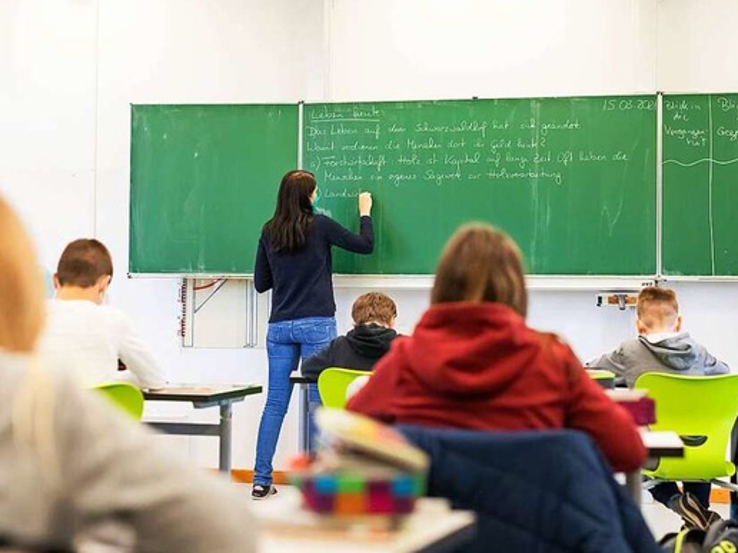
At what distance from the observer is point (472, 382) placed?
191 centimetres

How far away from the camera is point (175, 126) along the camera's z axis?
19.4 ft

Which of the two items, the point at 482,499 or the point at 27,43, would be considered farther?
the point at 27,43

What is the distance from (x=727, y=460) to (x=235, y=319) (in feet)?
9.52

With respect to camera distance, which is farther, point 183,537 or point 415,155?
point 415,155

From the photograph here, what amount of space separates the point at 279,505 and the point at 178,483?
0.44 metres

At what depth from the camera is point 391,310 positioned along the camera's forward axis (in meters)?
4.32

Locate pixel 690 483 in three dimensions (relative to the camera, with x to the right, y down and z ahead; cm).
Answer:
(128, 82, 436)

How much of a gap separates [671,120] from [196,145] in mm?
2480

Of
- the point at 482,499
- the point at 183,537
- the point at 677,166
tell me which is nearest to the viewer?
the point at 183,537

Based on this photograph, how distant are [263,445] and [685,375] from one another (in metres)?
2.20

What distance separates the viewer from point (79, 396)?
3.12ft

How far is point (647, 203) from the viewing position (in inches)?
215

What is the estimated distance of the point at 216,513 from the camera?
1.00 m

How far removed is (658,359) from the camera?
4089 millimetres

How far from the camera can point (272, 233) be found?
5369mm

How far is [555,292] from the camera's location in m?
5.69

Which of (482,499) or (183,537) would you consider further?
(482,499)

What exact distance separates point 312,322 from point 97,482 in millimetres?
4390

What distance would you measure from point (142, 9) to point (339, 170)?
1.56 metres

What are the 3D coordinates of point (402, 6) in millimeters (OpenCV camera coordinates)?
(180, -1447, 5827)

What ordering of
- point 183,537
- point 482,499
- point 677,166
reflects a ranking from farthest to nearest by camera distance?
point 677,166 → point 482,499 → point 183,537

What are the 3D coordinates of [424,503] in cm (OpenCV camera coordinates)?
(8, 31, 149)
